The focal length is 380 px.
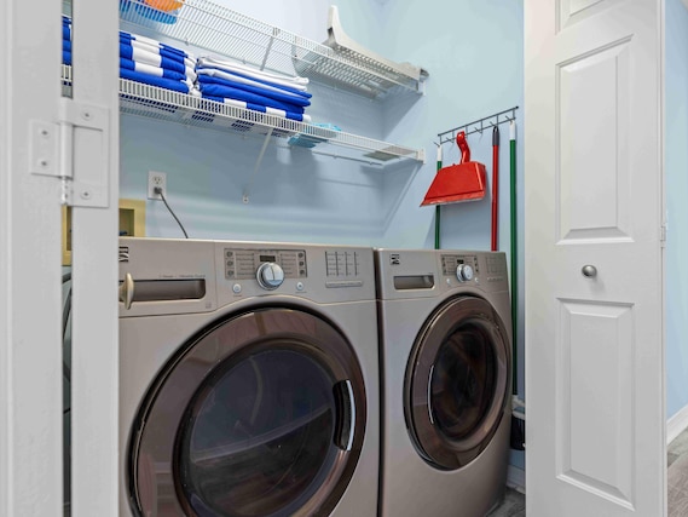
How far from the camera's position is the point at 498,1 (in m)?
1.77

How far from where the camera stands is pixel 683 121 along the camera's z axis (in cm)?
238

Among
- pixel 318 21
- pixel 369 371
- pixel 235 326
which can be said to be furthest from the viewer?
pixel 318 21

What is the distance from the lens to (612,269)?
46.4 inches

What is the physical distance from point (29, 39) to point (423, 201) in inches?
66.4

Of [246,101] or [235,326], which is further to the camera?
[246,101]

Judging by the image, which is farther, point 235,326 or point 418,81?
point 418,81

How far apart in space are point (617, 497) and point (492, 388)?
44 centimetres

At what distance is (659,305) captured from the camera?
3.59 feet

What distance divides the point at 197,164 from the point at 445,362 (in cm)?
131

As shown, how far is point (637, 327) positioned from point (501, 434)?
612 mm

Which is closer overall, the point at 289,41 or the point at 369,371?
the point at 369,371

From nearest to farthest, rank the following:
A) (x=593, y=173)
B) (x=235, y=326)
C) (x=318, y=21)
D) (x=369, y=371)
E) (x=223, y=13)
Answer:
(x=235, y=326), (x=369, y=371), (x=593, y=173), (x=223, y=13), (x=318, y=21)

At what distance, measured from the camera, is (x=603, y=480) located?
120 centimetres

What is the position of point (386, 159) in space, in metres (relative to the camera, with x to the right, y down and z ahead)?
(0.24, -0.57, 2.20)

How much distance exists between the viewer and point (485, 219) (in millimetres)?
1807

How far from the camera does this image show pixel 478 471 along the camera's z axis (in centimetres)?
134

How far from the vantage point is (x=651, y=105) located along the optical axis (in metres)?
1.11

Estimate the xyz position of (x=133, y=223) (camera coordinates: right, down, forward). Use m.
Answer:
(-0.85, -0.14, 1.49)

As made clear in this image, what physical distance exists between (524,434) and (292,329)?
3.86 ft

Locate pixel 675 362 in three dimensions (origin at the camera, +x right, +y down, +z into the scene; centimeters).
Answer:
(188, 59, 222)

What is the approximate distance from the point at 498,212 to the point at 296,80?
1.07 metres

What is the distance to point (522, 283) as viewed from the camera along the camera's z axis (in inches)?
64.5
